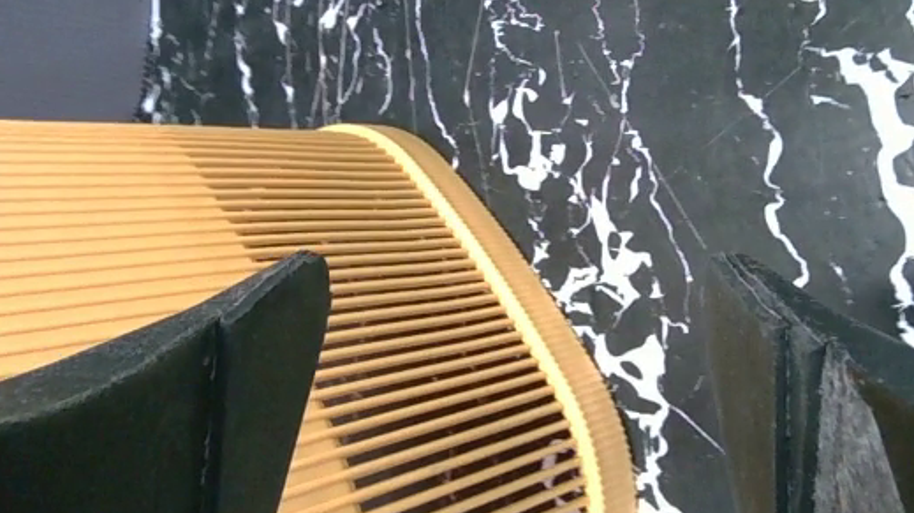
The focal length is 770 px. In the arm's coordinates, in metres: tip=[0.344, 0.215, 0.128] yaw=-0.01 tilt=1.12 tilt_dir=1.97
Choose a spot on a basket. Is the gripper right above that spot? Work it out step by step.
Basket: at (506, 464)
Where the gripper would land: (753, 262)
Error right in the image ≈ -0.069 m
Error up in the image ≈ -0.065 m
Image right, in the arm's axes = (cos(yaw), sin(yaw)) = (cos(-0.01), sin(-0.01)) = (1.000, -0.010)
Image up, in the arm's axes = (-sin(yaw), cos(yaw)) = (0.010, 1.000)
Move = error right * image right + error up * image up = -0.069 * (1.000, -0.010) + (-0.065) * (0.010, 1.000) = (-0.070, -0.064) m
Goal = tip + move = (0.344, 0.215) + (-0.070, -0.064) = (0.274, 0.151) m
Distance to move = sqrt((-0.070)^2 + (-0.064)^2) = 0.095 m
Lined up (within 0.02 m)? 0.095 >= 0.02, so no
